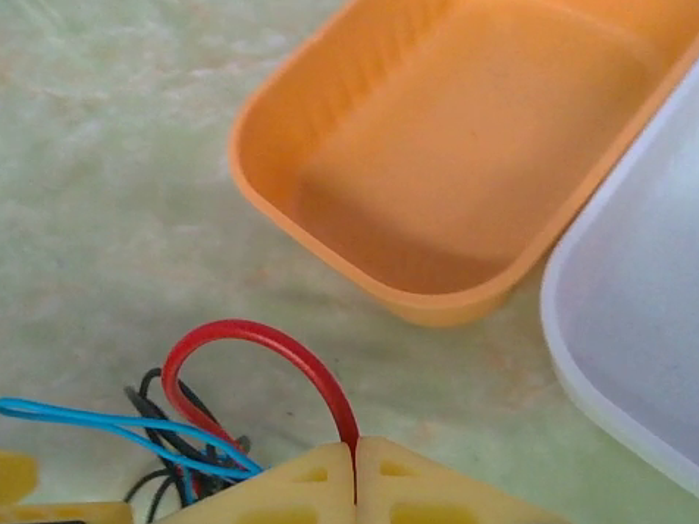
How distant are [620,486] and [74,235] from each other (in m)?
0.331

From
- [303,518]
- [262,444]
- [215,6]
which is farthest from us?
[215,6]

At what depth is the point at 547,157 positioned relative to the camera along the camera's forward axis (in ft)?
1.030

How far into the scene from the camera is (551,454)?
10.11 inches

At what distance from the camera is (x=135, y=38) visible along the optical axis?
424mm

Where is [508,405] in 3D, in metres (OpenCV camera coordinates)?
(0.074, 0.067, 0.269)

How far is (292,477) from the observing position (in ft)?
0.258

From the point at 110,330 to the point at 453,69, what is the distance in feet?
0.843

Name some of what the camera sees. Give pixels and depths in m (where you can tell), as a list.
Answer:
- orange tray (458,146): 0.328 m
- red cable (253,335)

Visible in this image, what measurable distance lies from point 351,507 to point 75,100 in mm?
420

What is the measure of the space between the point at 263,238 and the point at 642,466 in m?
0.220

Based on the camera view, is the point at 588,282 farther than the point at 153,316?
No

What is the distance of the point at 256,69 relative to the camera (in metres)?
0.388

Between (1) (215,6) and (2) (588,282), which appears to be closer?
(2) (588,282)

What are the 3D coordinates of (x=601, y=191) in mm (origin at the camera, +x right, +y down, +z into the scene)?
(103, -29, 233)

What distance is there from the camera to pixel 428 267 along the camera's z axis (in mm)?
301

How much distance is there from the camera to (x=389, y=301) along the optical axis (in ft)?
0.762

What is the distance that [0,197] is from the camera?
0.383m
